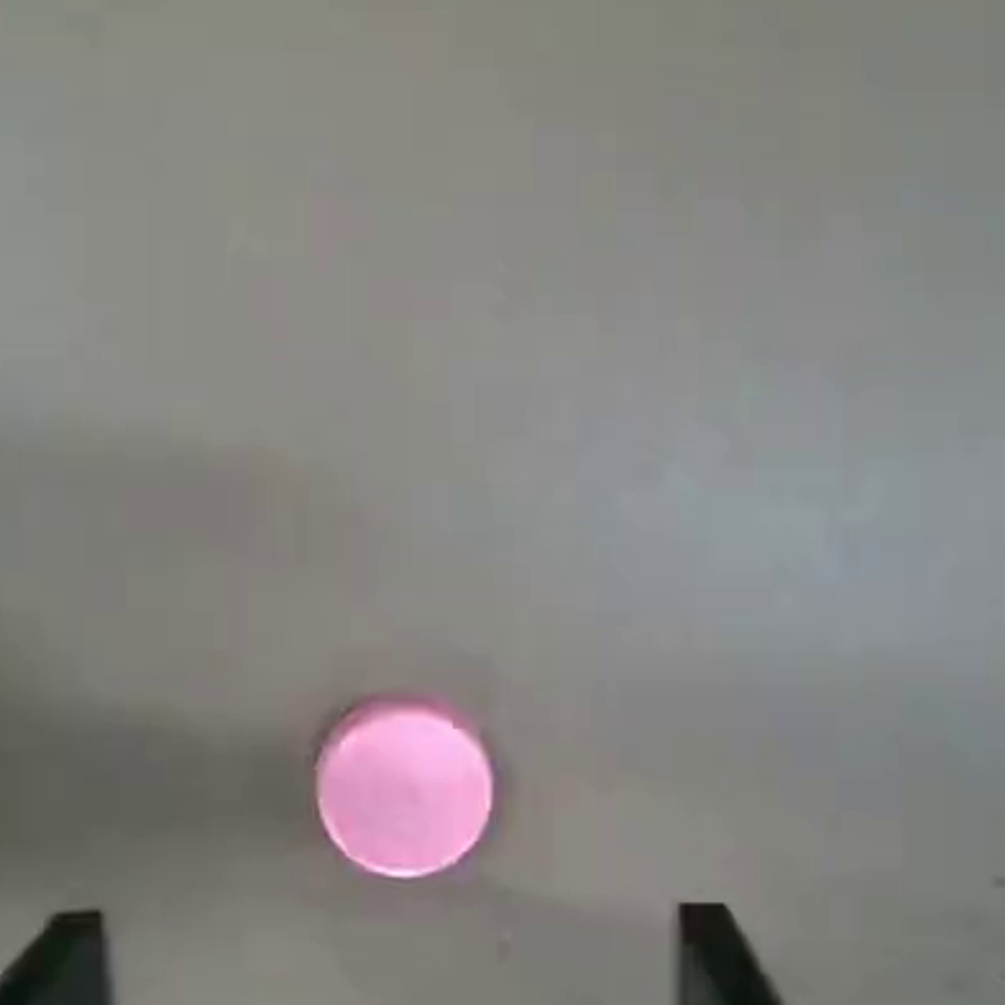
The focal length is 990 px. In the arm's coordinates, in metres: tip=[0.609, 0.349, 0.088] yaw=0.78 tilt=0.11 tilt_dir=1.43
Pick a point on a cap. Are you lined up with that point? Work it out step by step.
Cap: at (405, 781)
Going straight down, the gripper lands at: (392, 790)
Error right in the image ≈ 0.002 m
Error up in the image ≈ 0.002 m
Image right, in the arm's axes = (cos(yaw), sin(yaw)) = (cos(0.78), sin(0.78)) = (0.711, 0.703)
Image up, in the arm's axes = (-sin(yaw), cos(yaw)) = (-0.703, 0.711)
Move = error right × image right + error up × image up = 0.002 × (0.711, 0.703) + 0.002 × (-0.703, 0.711) = (0.000, 0.003) m
New position = tip + move = (0.609, 0.349) + (0.000, 0.003) = (0.609, 0.352) m
Length of the move = √(0.000² + 0.003²) = 0.003 m
Lined up (within 0.02 m)? 0.003 < 0.02, so yes
